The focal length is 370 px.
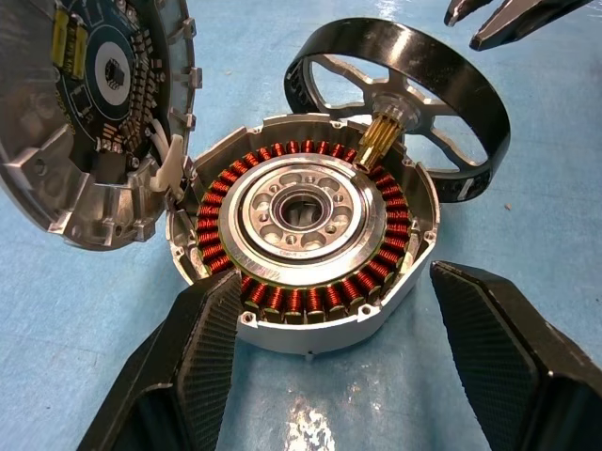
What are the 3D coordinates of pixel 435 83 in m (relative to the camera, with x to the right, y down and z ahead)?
(0.038, -0.042, 0.106)

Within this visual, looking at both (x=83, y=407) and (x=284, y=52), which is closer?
(x=83, y=407)

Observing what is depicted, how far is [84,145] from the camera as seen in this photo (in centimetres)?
8.6

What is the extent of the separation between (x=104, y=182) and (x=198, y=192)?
0.150 feet

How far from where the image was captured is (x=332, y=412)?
0.117 m

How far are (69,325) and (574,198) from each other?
214 mm

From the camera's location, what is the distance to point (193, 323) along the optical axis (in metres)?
0.073

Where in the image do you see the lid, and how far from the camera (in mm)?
(90, 103), 86 mm

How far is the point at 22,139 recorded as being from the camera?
0.064 meters

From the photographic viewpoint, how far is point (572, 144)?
18.2 centimetres

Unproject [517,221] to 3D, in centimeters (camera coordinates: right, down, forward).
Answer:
(9.2, -0.3, 15.7)

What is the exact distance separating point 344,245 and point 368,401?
2.00 inches

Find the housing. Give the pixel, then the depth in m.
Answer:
(307, 220), 0.135 m

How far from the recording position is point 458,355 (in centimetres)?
9.4

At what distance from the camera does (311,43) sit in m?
0.125

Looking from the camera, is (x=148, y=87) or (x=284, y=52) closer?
(x=148, y=87)

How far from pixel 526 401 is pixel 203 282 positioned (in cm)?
7.6

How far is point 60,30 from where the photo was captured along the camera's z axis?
0.238 feet

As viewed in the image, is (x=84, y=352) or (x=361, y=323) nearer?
(x=361, y=323)
